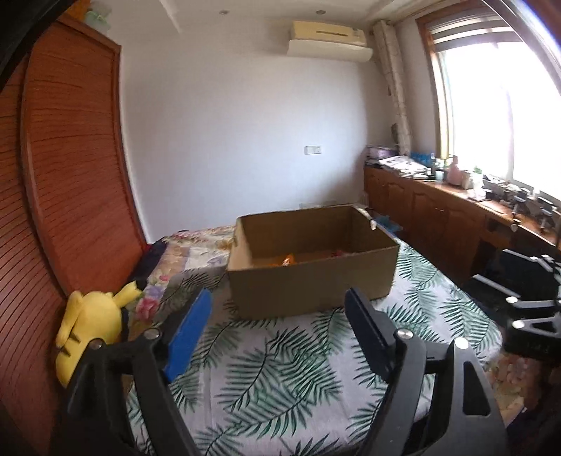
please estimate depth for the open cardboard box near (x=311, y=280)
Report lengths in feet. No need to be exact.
I'd say 1 foot.
